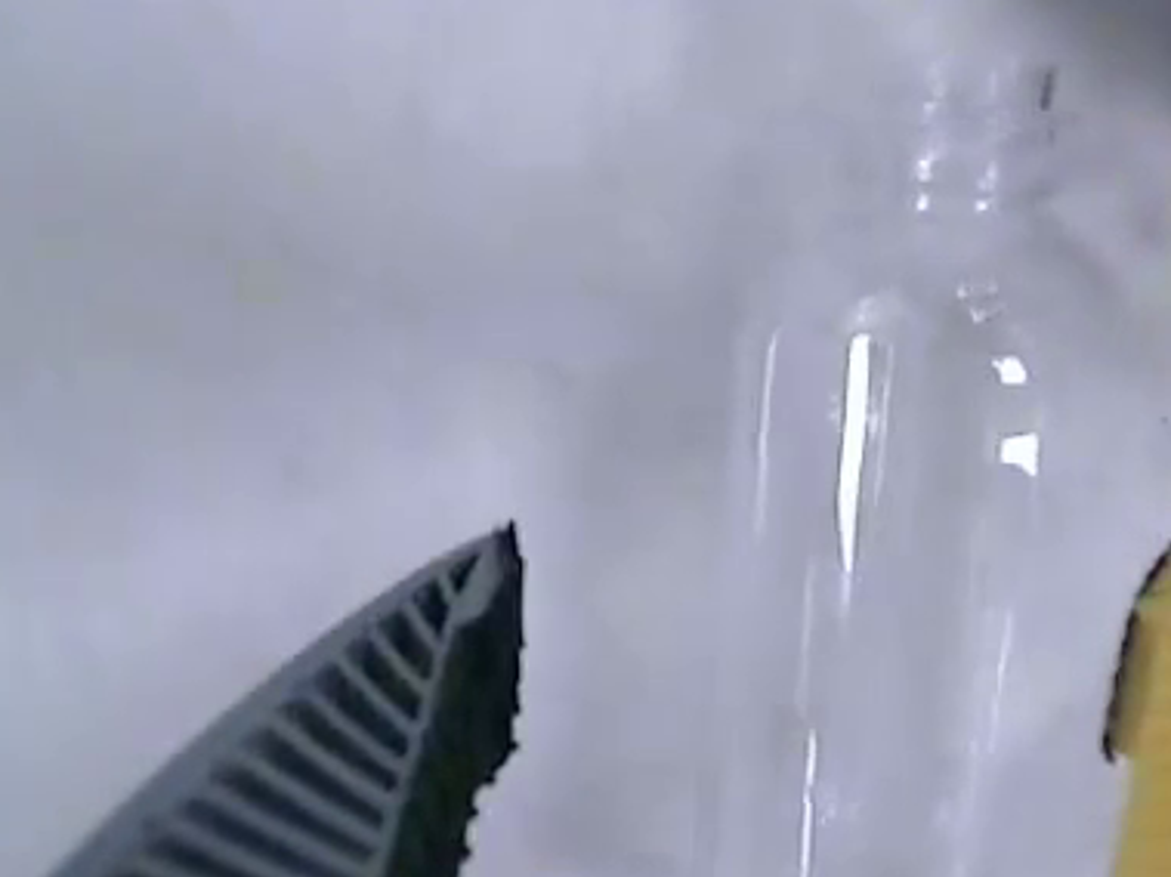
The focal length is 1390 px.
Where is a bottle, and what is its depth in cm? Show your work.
Pixel: (891, 535)
Edges: (732, 566), (1027, 597)
Size in the image = sqrt((1027 - 732)**2 + (597 - 566)**2) = 297 px
Real size ~ 3.6 cm
Distance from the camera = focal length * real size / size in the image = 1390 * 3.6 / 297 = 16.8 cm
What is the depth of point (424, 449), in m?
0.17
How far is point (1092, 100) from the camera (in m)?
0.15
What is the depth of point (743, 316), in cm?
16.1
